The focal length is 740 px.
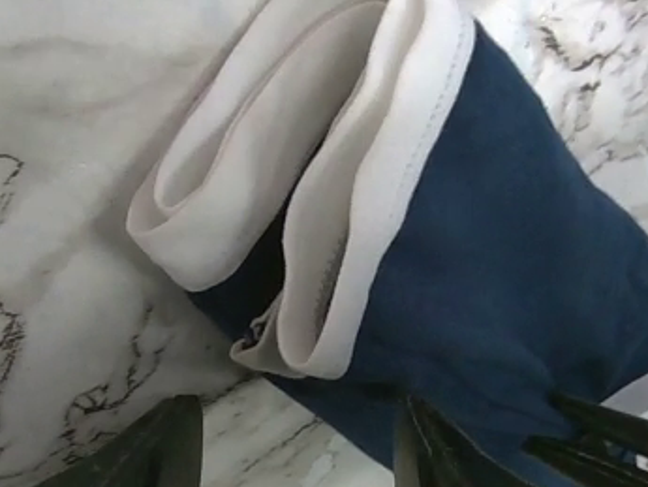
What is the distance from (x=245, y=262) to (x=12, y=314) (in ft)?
0.133

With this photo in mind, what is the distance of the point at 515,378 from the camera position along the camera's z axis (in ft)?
0.532

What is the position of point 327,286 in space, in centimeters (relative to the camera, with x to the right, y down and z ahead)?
(0.1, 0.7, 12.5)

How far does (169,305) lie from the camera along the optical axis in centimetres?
14.0

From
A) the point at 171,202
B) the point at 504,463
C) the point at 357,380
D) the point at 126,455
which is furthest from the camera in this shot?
the point at 504,463

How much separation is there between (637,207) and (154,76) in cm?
15.7

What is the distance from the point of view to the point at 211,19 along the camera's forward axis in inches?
4.98

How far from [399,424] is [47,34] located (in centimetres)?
8.9

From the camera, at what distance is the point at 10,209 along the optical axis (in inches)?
4.62

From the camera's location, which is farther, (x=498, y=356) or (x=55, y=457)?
(x=498, y=356)

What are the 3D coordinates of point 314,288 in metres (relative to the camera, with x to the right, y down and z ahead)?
(-0.002, 0.008, 0.125)

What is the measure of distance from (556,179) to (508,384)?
0.150 ft

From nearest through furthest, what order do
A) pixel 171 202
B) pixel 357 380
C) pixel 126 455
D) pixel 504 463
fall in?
pixel 126 455 < pixel 171 202 < pixel 357 380 < pixel 504 463

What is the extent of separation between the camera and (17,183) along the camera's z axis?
0.117m

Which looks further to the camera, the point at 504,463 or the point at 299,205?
the point at 504,463

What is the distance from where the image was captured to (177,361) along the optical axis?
5.72 inches

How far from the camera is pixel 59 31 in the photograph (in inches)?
4.46

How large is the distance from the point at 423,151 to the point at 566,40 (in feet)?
0.248

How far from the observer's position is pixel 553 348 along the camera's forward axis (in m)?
0.175

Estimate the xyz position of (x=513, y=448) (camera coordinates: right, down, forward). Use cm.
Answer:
(4.5, 4.9, 17.1)

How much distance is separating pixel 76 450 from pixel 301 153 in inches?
2.79

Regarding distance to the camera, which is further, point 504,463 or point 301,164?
point 504,463

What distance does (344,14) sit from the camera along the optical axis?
0.130m
